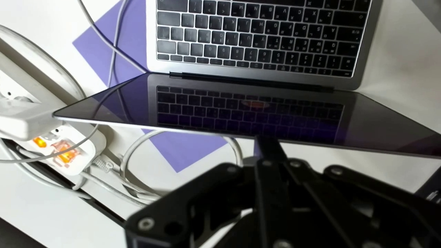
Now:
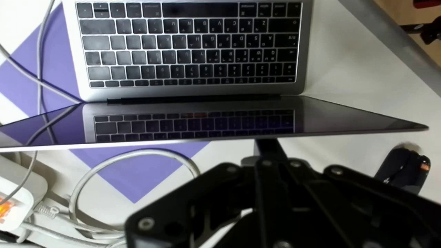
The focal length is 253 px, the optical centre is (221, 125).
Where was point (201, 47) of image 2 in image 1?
[263, 33]
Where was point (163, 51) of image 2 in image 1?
[227, 33]
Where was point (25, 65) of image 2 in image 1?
[105, 33]
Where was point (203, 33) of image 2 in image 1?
[267, 19]
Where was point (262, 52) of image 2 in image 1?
[323, 44]
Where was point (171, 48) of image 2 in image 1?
[234, 30]
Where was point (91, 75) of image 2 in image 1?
[159, 48]
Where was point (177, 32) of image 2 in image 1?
[243, 16]
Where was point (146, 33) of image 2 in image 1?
[215, 14]
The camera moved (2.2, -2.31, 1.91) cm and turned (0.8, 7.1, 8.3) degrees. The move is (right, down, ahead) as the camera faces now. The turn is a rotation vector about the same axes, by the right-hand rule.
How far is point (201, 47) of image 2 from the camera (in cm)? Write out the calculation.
Same point in image 1: (263, 33)
Lens distortion: small
Without the rotation = (263, 33) rotated by (-0.8, -7.1, -8.3) degrees = (218, 35)
Shift in x = 218 - 201 = 17 px
Pixels from centre = 218 - 221 = -3 px
Depth = (focal length * move right - pixels from centre * move ahead) / shift = (253 * 2.2 - (-3) * 1.91) / 17 = (556.6 - (-5.73)) / 17 = 562.33 / 17 = 33.1 cm
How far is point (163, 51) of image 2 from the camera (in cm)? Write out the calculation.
Same point in image 1: (227, 33)
Lens distortion: small
Without the rotation = (227, 33) rotated by (-0.8, -7.1, -8.3) degrees = (183, 39)
Shift in x = 183 - 163 = 20 px
Pixels from centre = 183 - 221 = -38 px
Depth = (focal length * move right - pixels from centre * move ahead) / shift = (253 * 2.2 - (-38) * 1.91) / 20 = (556.6 - (-72.58)) / 20 = 629.18 / 20 = 31.5 cm
